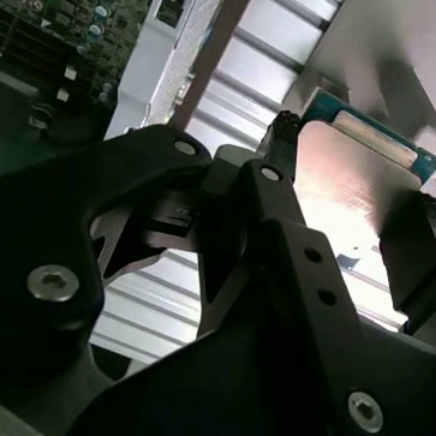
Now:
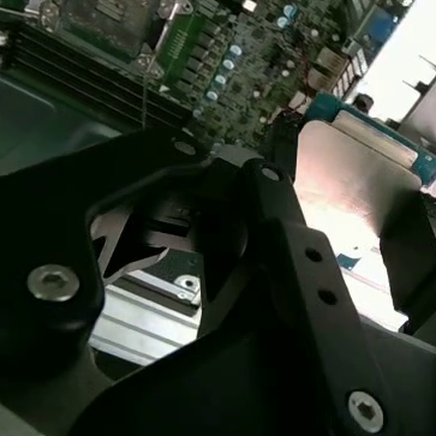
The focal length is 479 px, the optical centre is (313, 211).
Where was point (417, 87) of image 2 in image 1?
[320, 25]
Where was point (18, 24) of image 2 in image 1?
out of view
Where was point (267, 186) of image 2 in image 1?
on the gripper
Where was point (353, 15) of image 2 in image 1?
out of view
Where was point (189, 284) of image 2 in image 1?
hidden
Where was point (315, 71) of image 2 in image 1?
out of view
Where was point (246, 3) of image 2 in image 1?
out of view
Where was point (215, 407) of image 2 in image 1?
on the gripper
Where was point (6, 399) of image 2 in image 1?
on the gripper
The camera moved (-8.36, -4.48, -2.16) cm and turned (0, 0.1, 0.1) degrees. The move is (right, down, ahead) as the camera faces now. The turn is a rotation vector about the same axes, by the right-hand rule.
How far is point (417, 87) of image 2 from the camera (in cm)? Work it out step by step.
Same point in image 1: (320, 25)
Lens distortion: small
With the camera's turn undone = (320, 25) rotated by (0, -0.1, -0.1) degrees = (319, 25)
Disparity in x = 319 - 417 = -98 px
Pixels from centre = 319 - 313 = 6 px
Depth = (focal length * move right - pixels from centre * move ahead) / disparity = (479 * (-8.36) - 6 * (-2.16)) / (-98) = (-4004.44 - (-12.96)) / (-98) = -3991.48 / (-98) = 40.7 cm
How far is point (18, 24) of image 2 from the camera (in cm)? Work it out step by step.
Same point in image 1: out of view, so can't triangulate
Estimated depth ~ 34.8 cm
